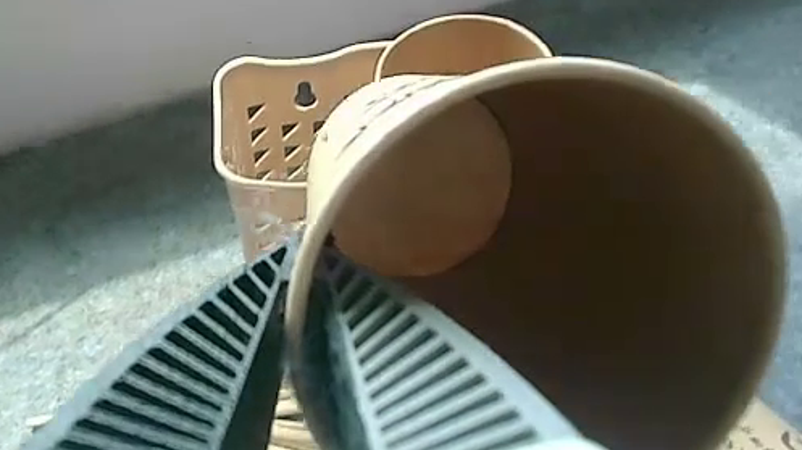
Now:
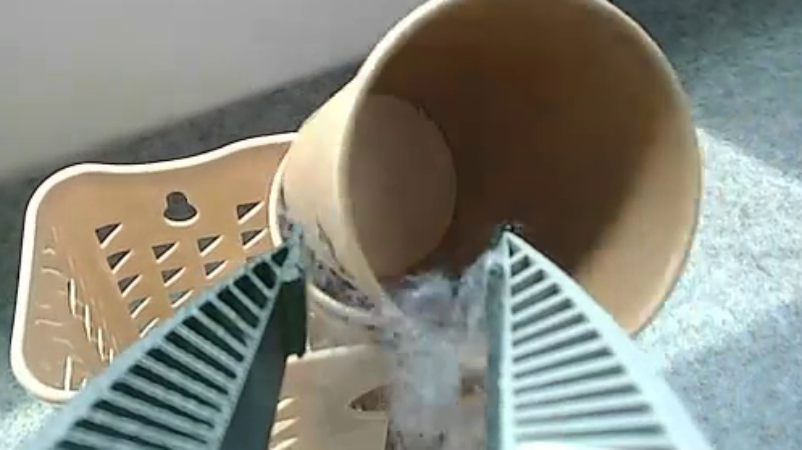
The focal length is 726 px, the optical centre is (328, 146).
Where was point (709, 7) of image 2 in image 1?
out of view
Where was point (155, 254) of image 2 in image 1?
[283, 132]
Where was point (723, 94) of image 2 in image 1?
[727, 59]
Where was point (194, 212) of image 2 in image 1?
[314, 99]
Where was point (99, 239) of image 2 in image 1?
[248, 115]
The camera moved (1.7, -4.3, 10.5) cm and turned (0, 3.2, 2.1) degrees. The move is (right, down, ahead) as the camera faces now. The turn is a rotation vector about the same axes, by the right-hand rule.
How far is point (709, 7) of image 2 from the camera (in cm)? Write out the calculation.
Match in image 1: out of view, so can't triangulate
Estimated depth ≈ 52.4 cm
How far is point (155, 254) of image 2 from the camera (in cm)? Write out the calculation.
Match in image 1: (283, 132)
Lens distortion: small
With the camera's turn undone = (283, 132) rotated by (0, -3.2, -2.1) degrees = (242, 134)
Disparity in y = 134 - 254 = -120 px
Pixels from centre = 134 - 146 = -12 px
Depth = (focal length * move down - pixels from centre * move ahead) / disparity = (726 * (-4.3) - (-12) * 10.5) / (-120) = (-3121.8 - (-126)) / (-120) = -2995.8 / (-120) = 25.0 cm
